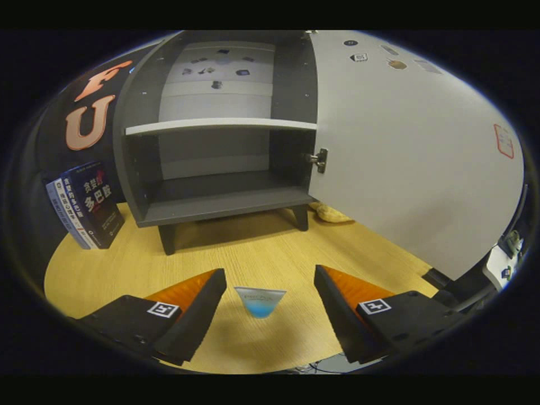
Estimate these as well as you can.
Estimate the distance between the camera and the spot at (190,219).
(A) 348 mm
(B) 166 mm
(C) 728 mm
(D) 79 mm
A
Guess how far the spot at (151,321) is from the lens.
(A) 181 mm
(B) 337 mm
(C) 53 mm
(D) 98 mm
C
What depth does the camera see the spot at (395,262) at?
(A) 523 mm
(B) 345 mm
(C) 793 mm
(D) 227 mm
B
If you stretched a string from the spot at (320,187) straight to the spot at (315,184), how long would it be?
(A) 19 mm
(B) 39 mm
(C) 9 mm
A
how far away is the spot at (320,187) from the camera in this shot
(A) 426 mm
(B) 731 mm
A
